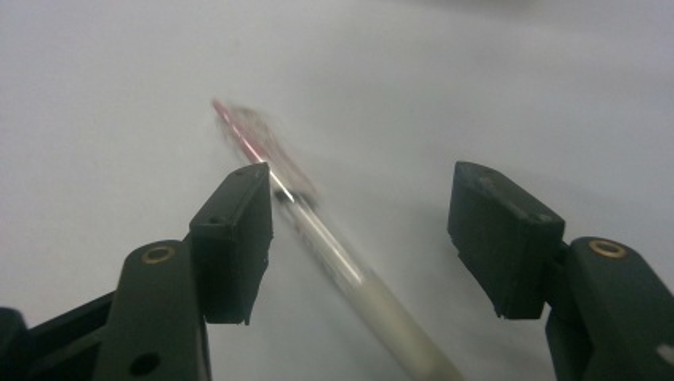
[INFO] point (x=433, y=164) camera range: 5.0 inches.
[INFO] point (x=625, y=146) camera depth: 4.6 inches.
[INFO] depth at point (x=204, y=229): 2.8 inches.
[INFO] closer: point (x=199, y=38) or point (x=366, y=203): Point (x=366, y=203).
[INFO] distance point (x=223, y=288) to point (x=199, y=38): 5.4 inches.
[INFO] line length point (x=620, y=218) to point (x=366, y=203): 3.2 inches.
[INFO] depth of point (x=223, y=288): 2.9 inches.
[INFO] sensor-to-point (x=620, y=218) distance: 4.3 inches.
